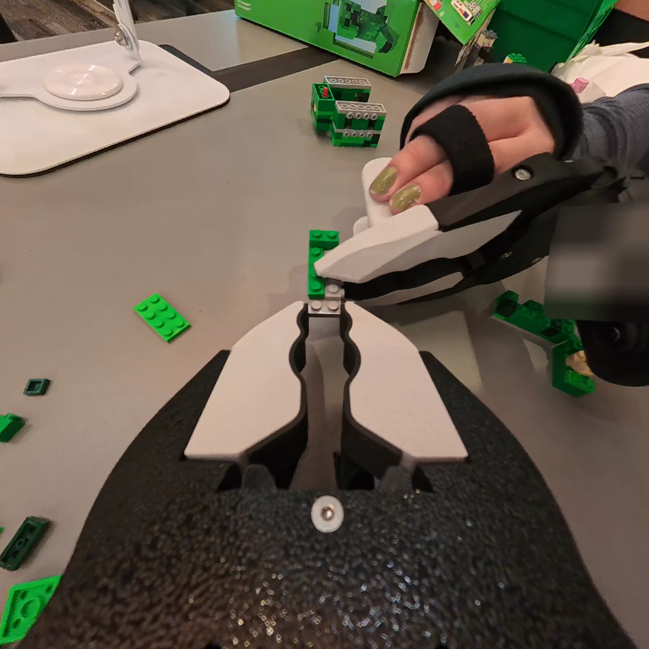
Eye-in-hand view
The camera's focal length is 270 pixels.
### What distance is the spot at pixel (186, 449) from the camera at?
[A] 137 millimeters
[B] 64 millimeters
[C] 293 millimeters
[B] 64 millimeters

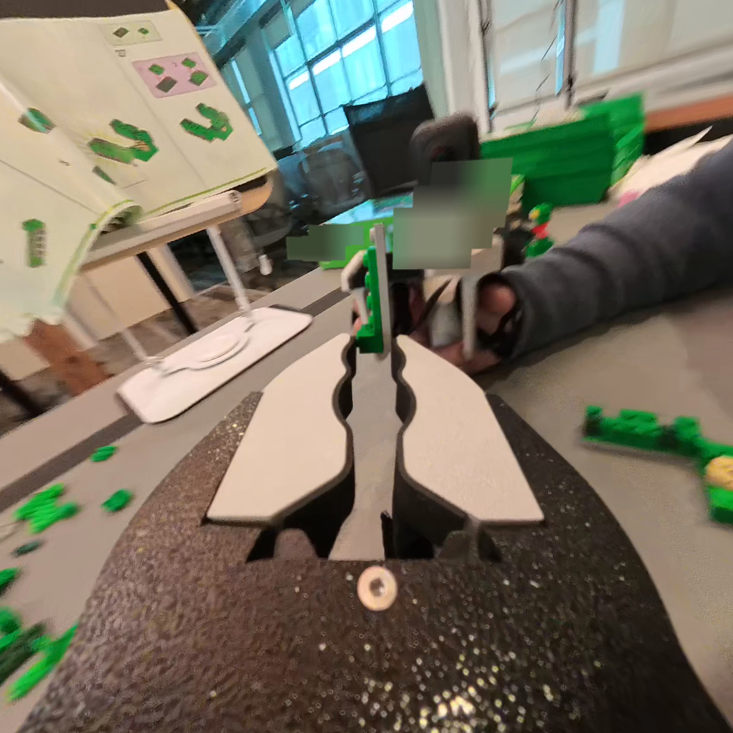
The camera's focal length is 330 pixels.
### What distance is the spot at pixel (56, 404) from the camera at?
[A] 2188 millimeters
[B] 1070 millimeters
[A] 2188 millimeters

